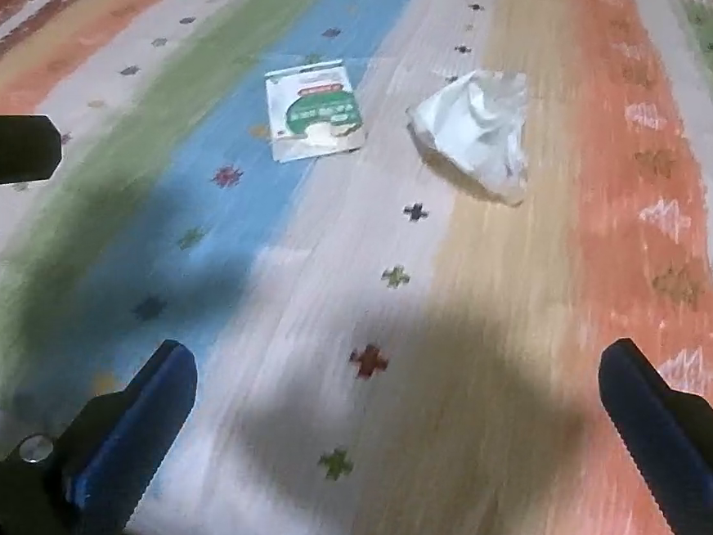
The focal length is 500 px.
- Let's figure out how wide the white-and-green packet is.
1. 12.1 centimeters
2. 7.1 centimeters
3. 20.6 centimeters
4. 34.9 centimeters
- 2. 7.1 centimeters
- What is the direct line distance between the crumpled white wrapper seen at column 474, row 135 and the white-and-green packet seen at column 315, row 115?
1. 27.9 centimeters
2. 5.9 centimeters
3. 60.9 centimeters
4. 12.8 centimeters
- 4. 12.8 centimeters
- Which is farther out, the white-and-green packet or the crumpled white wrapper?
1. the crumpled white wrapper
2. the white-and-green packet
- 2. the white-and-green packet
